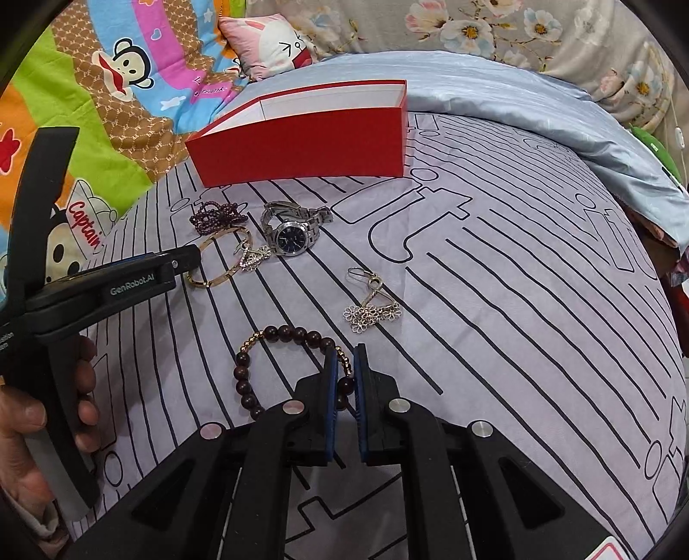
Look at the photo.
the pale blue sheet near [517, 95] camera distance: 0.35 m
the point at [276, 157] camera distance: 0.22 m
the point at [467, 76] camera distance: 0.47 m
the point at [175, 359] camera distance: 0.14 m
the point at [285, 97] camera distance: 0.32 m
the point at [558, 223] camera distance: 0.16 m
